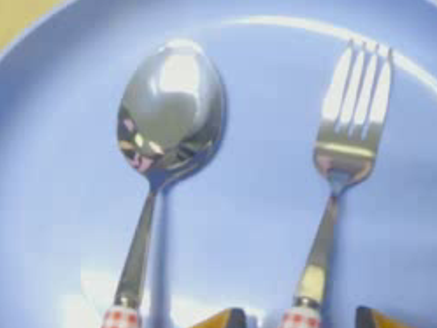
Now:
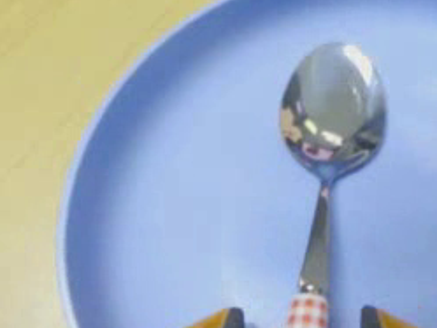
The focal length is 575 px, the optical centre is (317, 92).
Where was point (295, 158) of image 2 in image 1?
[131, 166]
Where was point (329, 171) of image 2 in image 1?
[159, 178]
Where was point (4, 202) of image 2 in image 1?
out of view
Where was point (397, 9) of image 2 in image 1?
out of view
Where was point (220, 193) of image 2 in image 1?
[71, 208]
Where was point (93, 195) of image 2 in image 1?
out of view
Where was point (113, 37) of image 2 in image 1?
out of view
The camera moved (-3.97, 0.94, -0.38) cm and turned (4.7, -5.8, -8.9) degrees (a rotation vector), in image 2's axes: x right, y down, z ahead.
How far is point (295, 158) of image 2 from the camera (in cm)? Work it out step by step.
Same point in image 1: (131, 166)
Lens distortion: too large to triangulate
Estimated depth ≈ 19.6 cm
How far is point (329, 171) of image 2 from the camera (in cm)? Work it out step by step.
Same point in image 1: (159, 178)
Lens distortion: too large to triangulate
Estimated depth ≈ 19.1 cm
